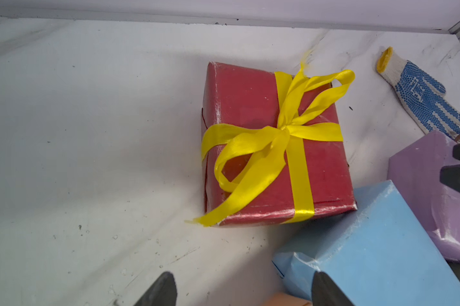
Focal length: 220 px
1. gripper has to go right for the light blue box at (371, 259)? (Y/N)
Y
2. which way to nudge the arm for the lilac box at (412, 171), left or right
right
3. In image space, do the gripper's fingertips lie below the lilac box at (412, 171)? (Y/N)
Y
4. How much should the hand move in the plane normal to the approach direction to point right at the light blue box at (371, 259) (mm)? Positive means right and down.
[107, 67]
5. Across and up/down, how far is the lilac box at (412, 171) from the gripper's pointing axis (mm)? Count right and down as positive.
[219, 54]
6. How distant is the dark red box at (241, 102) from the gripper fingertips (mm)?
140
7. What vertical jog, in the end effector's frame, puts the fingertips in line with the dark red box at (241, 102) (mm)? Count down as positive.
-45
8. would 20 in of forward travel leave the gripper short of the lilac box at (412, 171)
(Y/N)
N
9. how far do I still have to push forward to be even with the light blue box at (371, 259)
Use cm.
6.9
